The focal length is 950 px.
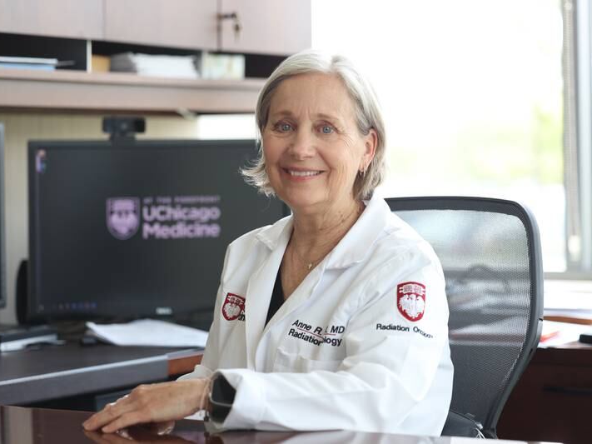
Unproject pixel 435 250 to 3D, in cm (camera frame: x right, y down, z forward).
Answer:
(28, 6, 191)

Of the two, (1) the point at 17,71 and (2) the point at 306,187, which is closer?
(2) the point at 306,187

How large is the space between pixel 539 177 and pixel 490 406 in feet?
5.29

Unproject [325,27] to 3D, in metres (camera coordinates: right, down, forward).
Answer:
(0.11, -0.72, 3.48)

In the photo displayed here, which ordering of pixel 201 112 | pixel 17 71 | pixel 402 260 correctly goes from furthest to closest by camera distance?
pixel 201 112 → pixel 17 71 → pixel 402 260

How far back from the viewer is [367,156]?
5.76ft

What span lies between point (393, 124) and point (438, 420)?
199 cm

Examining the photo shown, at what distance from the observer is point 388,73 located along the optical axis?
342 cm

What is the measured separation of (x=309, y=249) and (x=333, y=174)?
0.52 feet

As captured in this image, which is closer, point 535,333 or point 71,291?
point 535,333

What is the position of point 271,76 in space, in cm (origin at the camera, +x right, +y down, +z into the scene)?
(-4, -27, 173)

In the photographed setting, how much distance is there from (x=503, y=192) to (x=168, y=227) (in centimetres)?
128

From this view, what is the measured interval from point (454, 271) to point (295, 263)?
1.09 ft

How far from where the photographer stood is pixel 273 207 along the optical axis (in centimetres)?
263

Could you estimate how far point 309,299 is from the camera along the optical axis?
162 centimetres

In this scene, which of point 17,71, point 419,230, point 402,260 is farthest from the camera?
point 17,71

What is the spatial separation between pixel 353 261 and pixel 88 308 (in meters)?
1.15

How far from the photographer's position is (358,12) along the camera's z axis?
3449mm

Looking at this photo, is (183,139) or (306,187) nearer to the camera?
(306,187)

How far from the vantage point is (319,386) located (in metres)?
1.34

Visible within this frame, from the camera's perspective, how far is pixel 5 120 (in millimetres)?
2780

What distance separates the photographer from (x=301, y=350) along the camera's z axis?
5.19ft
